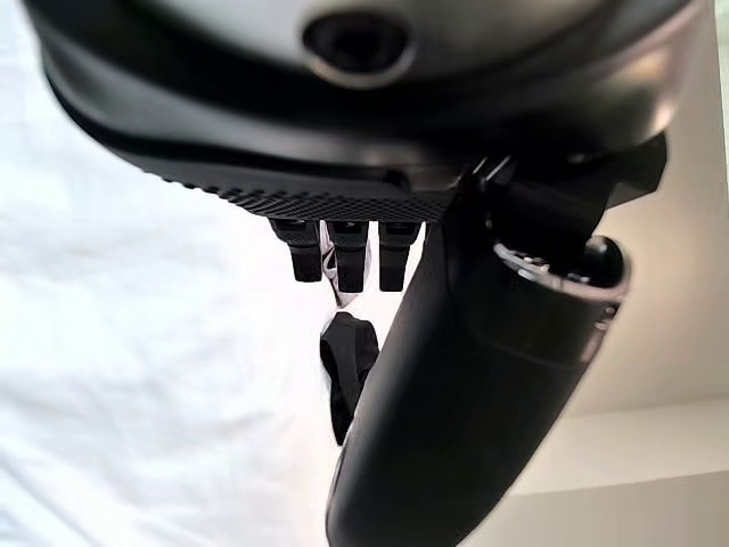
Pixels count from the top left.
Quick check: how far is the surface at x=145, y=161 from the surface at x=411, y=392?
6.6 cm.
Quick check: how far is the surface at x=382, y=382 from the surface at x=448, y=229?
3.7 cm.
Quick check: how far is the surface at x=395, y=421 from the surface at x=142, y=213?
29.4 cm.
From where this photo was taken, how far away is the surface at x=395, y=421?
7.5 cm.
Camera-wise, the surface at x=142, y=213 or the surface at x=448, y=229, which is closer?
The surface at x=448, y=229.
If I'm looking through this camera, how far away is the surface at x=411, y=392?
7.1 cm.
